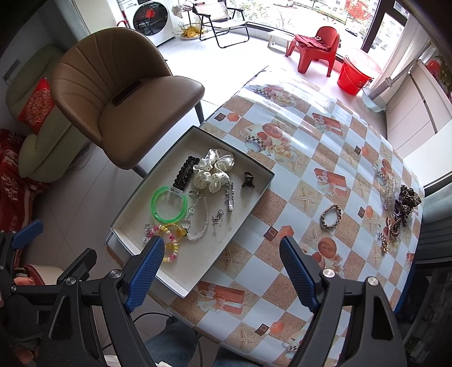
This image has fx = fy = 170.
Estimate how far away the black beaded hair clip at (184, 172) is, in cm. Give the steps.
Real size: about 8.0 cm
Edges: (177, 189), (193, 156)
Size in the image = sqrt((193 - 177)^2 + (189 - 156)^2) = 37 px
Depth = focal length * real size / size in the image = 170 * 8.0 / 37 = 36.8 cm
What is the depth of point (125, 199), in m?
0.965
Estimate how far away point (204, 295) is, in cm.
29.5
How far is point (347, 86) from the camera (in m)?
1.094
